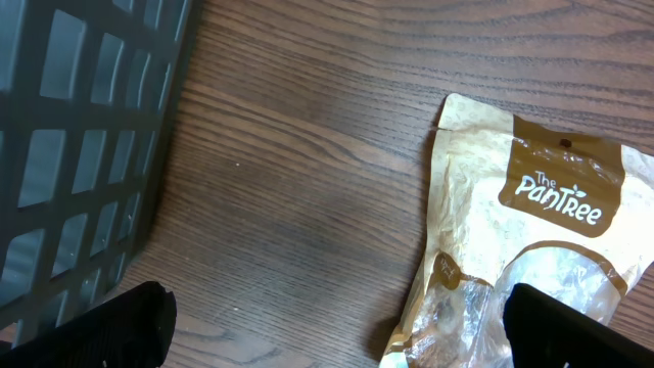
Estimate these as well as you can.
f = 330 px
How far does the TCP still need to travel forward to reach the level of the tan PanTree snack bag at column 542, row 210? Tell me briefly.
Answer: Approximately 9.8cm.
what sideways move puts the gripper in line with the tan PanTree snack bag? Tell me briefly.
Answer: It's 12.7cm to the right.
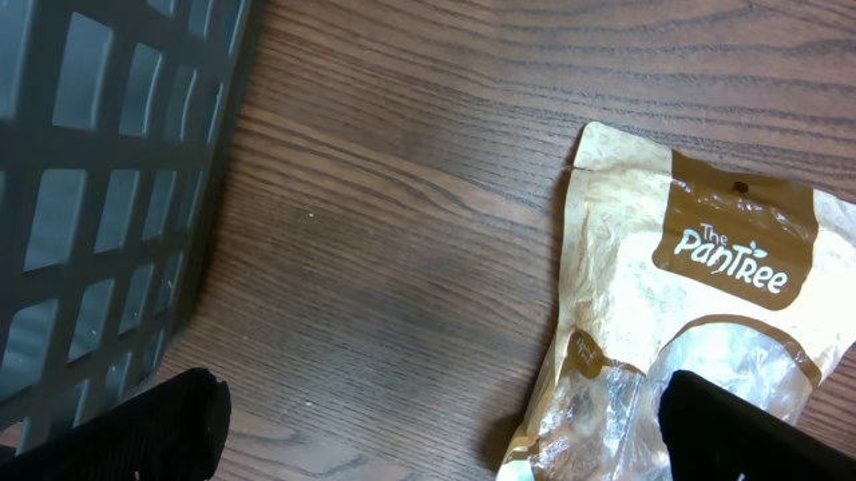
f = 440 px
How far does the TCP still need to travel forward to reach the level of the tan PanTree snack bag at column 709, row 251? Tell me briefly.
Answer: Approximately 10.0cm.
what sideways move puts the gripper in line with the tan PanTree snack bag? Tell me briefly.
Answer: It's 12.6cm to the right.
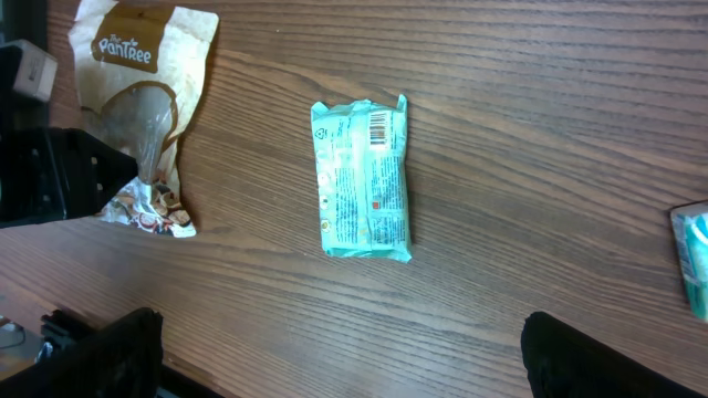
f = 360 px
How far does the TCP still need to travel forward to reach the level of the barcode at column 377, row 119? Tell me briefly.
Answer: Approximately 19.6cm.
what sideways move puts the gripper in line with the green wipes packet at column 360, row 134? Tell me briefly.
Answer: It's 0.6cm to the right.
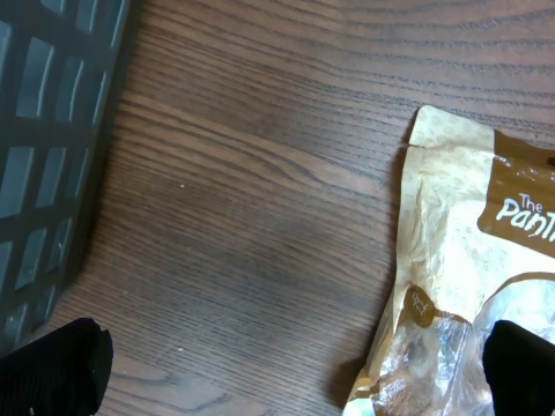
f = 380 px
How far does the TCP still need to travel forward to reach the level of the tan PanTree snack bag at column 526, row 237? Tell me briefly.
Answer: Approximately 9.8cm.
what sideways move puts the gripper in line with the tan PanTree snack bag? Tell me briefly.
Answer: It's 12.7cm to the right.
